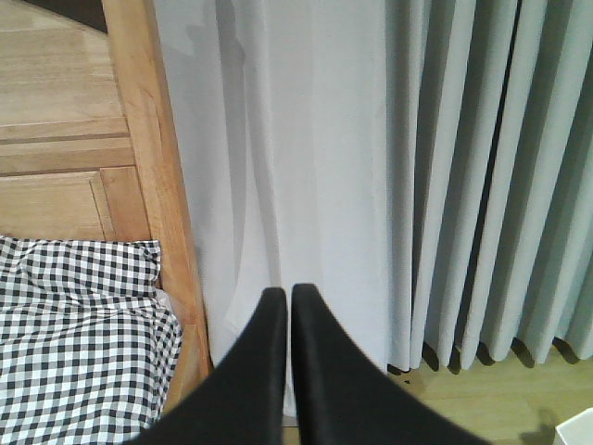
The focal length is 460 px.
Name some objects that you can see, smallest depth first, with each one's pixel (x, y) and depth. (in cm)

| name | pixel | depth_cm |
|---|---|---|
| black white checkered bedsheet | [89, 353] | 67.5 |
| wooden bed frame | [88, 141] | 77.5 |
| white object | [162, 298] | 86.6 |
| white sheer curtain | [425, 165] | 103.6 |

